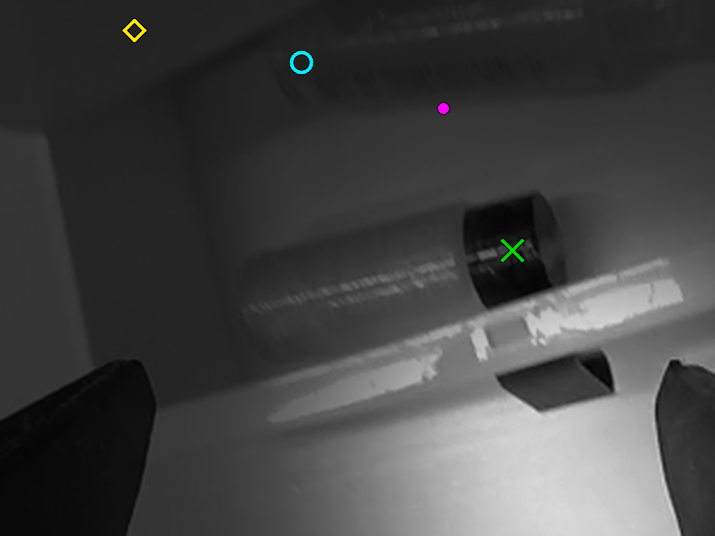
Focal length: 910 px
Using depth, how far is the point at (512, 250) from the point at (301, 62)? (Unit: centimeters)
approximately 8.7 centimeters
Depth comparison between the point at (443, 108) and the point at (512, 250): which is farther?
the point at (443, 108)
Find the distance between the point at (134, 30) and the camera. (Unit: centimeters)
approximately 21.8 centimeters
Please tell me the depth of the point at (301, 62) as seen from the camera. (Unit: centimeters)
approximately 26.8 centimeters
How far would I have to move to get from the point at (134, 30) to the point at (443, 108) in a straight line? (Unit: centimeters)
approximately 10.1 centimeters
